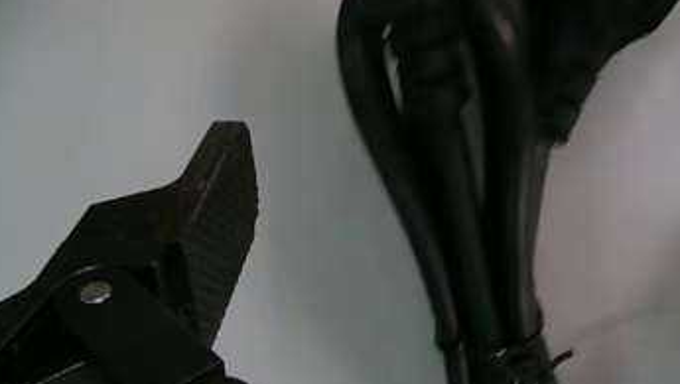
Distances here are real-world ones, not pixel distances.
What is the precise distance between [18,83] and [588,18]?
18.2cm

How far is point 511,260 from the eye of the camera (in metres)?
0.159

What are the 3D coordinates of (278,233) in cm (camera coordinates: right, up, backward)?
(-1.5, -1.1, -23.8)

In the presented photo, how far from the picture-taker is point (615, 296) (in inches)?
7.72

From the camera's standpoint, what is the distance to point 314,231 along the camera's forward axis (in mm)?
232

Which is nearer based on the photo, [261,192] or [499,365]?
[499,365]

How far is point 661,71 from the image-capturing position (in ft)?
0.566

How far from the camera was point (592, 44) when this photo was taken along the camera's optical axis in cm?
14.6

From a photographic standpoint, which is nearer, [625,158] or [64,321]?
[64,321]

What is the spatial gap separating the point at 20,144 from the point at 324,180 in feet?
0.341

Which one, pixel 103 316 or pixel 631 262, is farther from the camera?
pixel 631 262

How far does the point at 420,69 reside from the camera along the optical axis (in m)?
0.145

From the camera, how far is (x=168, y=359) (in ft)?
0.329

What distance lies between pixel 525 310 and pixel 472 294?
0.035 ft

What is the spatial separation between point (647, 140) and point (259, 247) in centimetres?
11.1

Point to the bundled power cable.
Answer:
[483,73]

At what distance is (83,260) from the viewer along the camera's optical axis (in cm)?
12.2

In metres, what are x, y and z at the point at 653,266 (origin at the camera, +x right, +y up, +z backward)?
(0.071, -0.017, -0.189)
